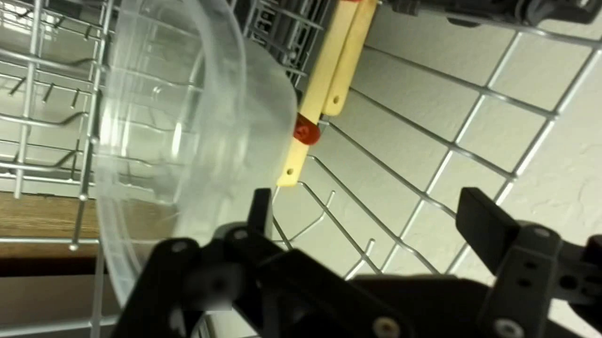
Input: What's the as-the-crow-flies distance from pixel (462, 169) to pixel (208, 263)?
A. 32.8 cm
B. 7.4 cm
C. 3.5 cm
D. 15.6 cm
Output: A
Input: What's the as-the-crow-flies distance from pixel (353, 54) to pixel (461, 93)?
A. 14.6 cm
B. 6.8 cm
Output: A
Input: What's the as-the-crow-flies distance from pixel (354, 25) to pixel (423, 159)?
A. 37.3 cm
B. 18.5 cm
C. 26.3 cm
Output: B
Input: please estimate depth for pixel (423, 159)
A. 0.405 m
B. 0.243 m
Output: A
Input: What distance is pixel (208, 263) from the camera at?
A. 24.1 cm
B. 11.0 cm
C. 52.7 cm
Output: B
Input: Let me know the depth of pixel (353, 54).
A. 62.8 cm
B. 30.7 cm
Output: B
